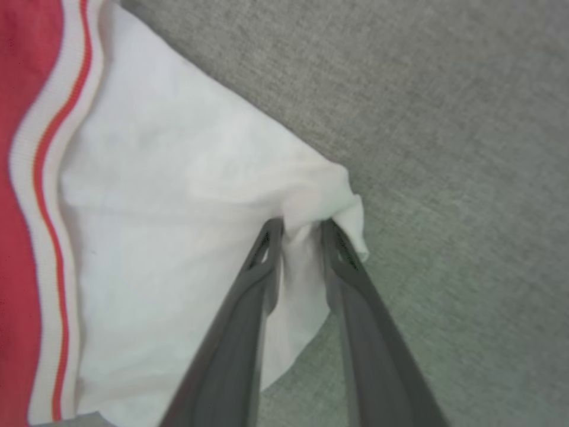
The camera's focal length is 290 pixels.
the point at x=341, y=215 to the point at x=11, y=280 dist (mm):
126
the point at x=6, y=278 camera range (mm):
109
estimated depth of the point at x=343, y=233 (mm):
89
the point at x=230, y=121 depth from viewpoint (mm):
91
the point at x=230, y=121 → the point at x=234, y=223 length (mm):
33
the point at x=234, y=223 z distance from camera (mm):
98
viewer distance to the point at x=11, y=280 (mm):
109
